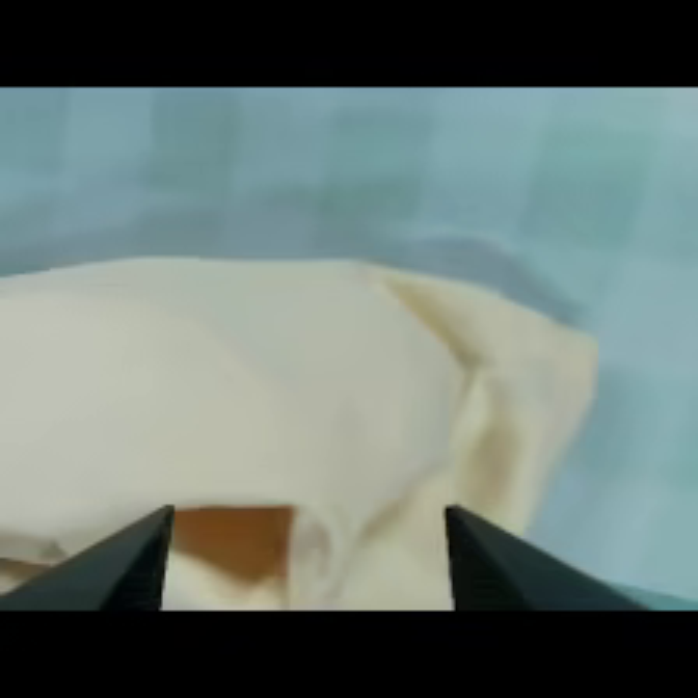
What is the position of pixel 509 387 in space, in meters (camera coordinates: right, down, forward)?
(0.078, 0.000, 0.269)

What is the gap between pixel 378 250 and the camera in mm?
288

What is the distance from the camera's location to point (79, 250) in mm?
320

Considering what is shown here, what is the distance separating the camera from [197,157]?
1.000 feet

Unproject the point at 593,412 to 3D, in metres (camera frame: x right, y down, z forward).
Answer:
(0.111, 0.009, 0.272)

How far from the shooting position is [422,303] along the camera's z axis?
0.908ft

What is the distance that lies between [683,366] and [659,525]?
60 millimetres

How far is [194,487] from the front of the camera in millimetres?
284

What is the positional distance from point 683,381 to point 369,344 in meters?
0.12

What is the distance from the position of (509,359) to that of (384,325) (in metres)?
0.05

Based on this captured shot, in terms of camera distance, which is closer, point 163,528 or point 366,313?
point 163,528

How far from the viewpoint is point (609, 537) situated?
0.27m

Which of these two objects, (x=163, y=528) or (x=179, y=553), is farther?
(x=179, y=553)

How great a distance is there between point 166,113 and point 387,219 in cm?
10.7

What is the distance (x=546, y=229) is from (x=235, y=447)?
14.6 centimetres

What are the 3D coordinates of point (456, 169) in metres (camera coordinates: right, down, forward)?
(0.060, -0.085, 0.277)

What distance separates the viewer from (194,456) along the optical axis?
28.4cm

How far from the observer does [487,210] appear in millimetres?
275

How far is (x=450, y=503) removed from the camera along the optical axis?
27.7cm

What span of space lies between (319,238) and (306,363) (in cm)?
5.4
